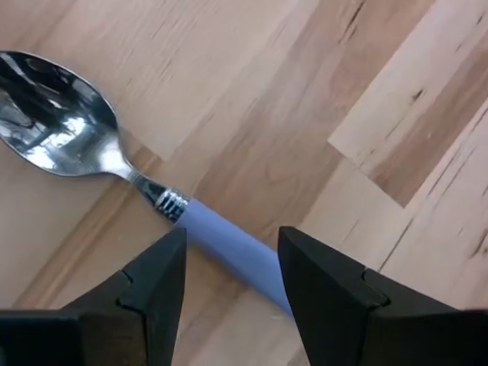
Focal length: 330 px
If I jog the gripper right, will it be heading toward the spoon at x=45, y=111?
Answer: No
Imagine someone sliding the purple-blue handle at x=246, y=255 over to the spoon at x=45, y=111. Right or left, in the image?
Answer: Left
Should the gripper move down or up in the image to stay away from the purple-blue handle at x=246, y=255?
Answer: Up
